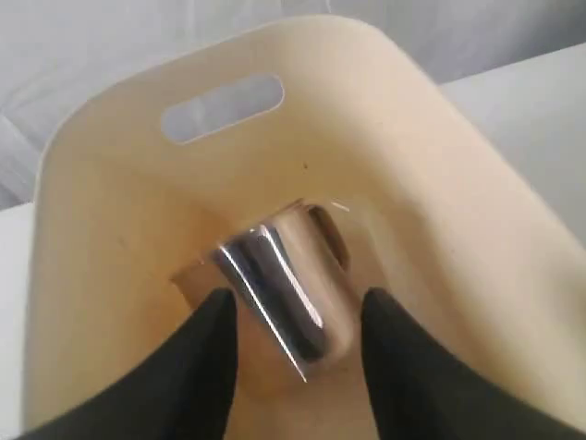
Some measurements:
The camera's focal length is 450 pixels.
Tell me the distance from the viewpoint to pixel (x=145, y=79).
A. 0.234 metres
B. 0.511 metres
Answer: A
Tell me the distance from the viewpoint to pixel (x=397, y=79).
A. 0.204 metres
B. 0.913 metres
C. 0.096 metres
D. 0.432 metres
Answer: A
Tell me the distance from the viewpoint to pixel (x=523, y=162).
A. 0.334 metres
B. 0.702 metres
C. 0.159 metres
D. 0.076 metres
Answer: A
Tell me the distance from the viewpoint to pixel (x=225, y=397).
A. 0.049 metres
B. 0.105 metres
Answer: B
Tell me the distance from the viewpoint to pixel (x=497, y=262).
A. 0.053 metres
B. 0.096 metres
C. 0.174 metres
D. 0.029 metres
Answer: C
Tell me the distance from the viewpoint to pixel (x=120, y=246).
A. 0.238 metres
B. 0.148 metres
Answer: A
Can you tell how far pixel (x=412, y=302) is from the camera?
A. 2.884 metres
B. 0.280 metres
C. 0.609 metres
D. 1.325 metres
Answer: B
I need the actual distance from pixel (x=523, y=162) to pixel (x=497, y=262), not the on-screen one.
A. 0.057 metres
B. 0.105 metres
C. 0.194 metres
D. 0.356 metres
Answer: C
